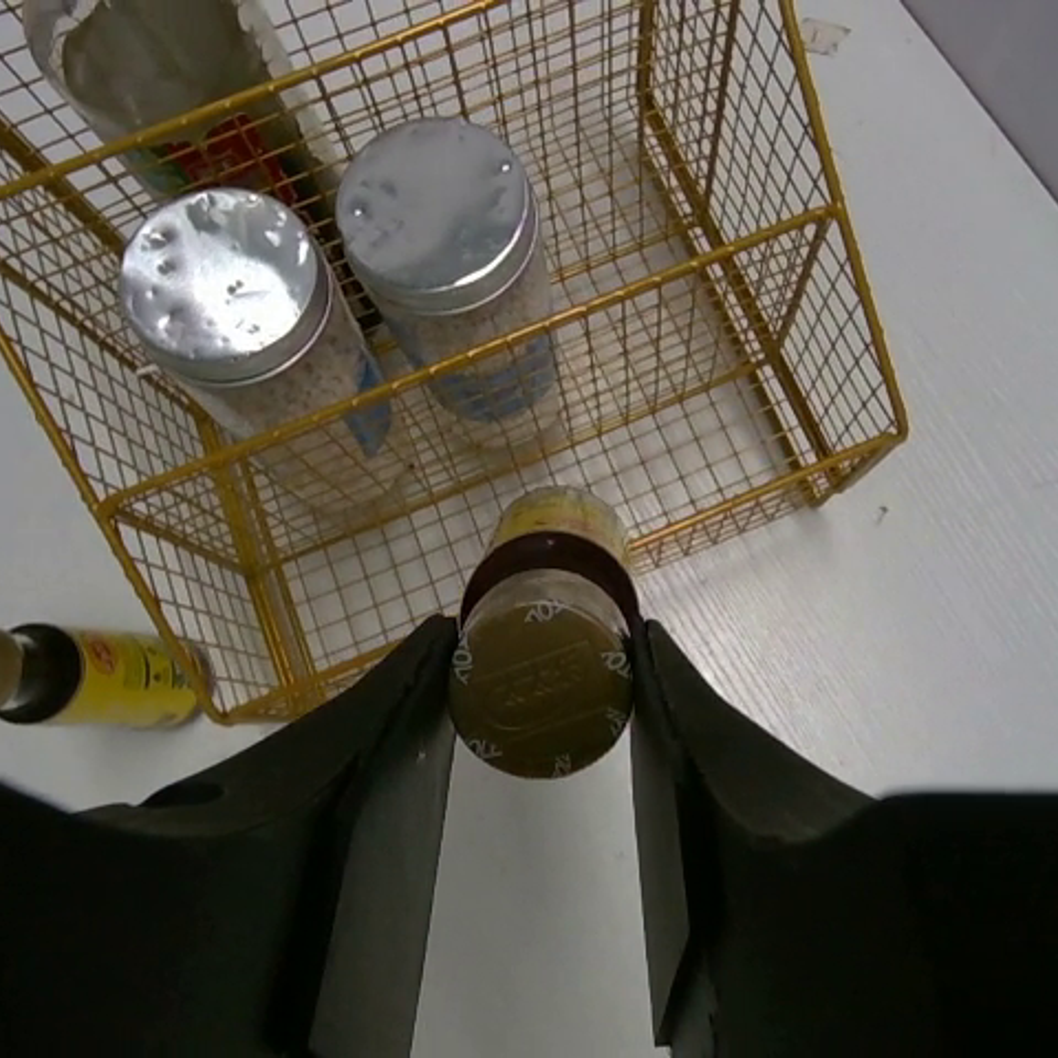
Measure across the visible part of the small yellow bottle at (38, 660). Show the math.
Actual size: about 3.4 cm
Edges: (37, 722), (39, 625)
Size in pixels = sqrt((39 - 37)^2 + (722 - 625)^2) = 97 px
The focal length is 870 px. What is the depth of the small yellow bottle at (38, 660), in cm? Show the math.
Depth = focal length * actual size / size in pixels = 870 * 3.4 / 97 = 30.5 cm
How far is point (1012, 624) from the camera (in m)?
0.399
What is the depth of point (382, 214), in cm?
25.0
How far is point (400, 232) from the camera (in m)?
0.248
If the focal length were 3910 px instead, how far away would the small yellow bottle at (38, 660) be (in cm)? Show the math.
Depth = focal length * actual size / size in pixels = 3910 * 3.4 / 97 = 137.1 cm
